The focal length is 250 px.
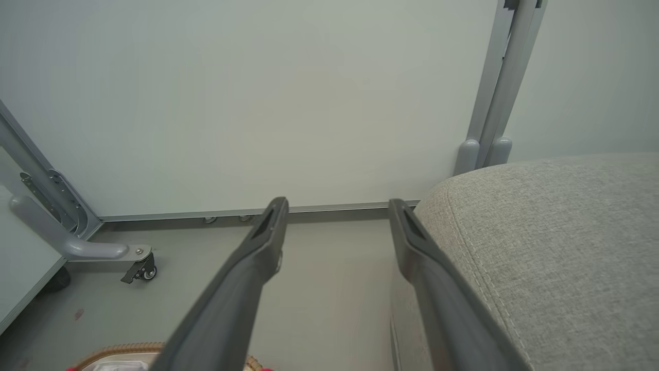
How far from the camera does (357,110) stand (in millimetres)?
478

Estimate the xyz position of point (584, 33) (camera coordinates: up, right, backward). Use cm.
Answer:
(24.7, 41.8, -38.7)

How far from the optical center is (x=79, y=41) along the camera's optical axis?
407mm

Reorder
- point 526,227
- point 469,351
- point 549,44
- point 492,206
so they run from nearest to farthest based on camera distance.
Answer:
point 469,351 < point 526,227 < point 492,206 < point 549,44

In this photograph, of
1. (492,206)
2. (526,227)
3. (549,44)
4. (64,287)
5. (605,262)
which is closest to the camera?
(605,262)

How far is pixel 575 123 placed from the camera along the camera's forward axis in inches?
18.90

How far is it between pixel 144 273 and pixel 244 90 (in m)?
0.475

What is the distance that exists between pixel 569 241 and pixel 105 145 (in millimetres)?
759

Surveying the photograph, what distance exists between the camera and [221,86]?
1.491ft

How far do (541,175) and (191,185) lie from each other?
639 mm

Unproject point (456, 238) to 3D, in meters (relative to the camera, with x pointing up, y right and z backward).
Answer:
(-0.047, 0.110, -0.217)

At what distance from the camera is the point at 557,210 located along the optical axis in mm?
192

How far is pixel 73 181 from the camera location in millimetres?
588

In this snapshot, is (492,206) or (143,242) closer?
(492,206)

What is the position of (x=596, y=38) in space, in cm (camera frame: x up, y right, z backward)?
(24.2, 44.4, -38.9)

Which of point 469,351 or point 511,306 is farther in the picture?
point 511,306

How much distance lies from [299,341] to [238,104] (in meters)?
0.452

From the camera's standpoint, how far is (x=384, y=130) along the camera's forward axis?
50.2 centimetres

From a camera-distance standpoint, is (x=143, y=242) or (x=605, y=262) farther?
(x=143, y=242)

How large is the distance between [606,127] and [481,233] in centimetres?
53.7

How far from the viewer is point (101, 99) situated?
1.539ft

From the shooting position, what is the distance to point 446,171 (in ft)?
1.833

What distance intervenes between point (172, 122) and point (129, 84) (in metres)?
0.096
